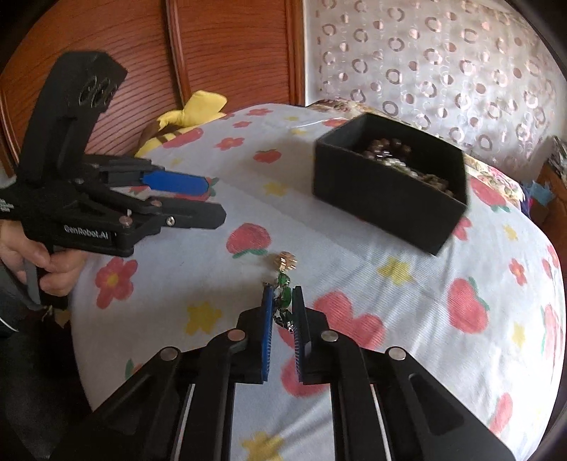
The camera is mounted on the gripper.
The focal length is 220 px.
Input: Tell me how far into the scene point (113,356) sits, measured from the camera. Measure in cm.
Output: approximately 10.5 cm
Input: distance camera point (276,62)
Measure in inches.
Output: approximately 35.2 in
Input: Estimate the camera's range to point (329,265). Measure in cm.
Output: approximately 15.1 cm
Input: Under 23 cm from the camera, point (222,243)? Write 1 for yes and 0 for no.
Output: 1
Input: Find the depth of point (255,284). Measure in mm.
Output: approximately 144 mm
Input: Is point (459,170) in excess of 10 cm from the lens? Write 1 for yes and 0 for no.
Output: 1
